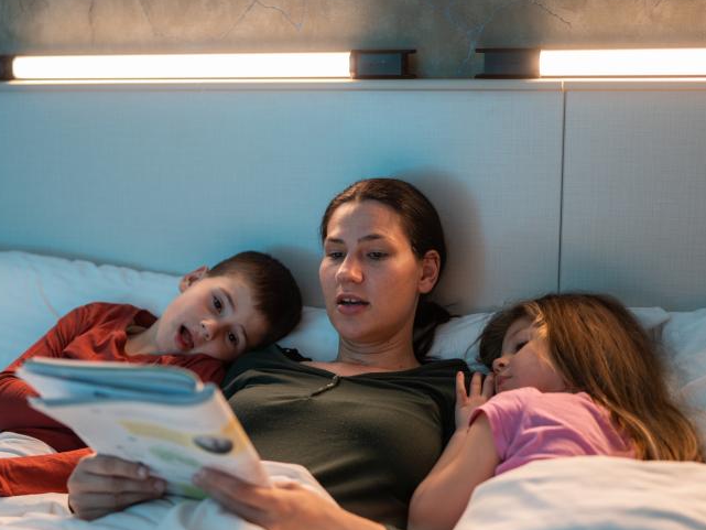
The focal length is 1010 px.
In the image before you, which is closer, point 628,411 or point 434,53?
point 628,411

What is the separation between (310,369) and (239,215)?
0.50 metres

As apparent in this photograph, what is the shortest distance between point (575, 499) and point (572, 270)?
777mm

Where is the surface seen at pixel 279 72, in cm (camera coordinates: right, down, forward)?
(-15, -40, 208)

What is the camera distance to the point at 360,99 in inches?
77.0

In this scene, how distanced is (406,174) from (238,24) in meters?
0.56

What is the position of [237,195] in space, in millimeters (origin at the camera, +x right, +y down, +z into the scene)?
(-240, -144, 2083)

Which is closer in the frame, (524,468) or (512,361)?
(524,468)

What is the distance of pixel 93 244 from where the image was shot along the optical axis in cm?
224

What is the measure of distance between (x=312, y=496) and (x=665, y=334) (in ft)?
2.44

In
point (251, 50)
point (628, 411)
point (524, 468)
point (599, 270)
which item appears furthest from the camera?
point (251, 50)

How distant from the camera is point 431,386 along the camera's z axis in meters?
1.67

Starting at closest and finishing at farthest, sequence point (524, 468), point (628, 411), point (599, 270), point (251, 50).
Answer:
point (524, 468), point (628, 411), point (599, 270), point (251, 50)

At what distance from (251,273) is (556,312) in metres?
0.58

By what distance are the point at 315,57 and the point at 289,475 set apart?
0.98m

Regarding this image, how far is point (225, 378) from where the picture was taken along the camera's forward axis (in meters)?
1.82

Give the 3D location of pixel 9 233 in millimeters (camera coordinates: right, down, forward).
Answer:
(-808, -76, 2328)

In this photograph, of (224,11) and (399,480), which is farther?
(224,11)

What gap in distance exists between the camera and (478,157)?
74.4 inches

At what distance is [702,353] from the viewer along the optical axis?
163cm

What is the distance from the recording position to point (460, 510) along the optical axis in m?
1.40

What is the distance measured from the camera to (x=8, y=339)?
6.75 feet

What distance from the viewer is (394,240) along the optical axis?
1.74 metres
